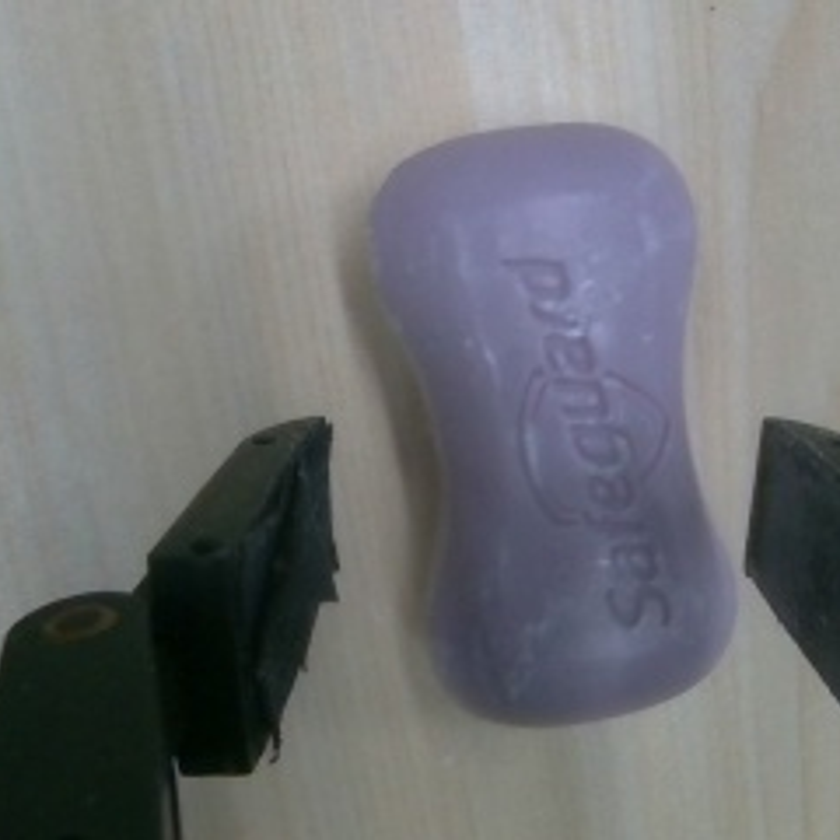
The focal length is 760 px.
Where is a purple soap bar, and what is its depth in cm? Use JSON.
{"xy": [530, 218], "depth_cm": 10.7}
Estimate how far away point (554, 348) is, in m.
0.109
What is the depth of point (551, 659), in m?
0.112
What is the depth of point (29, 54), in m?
0.123
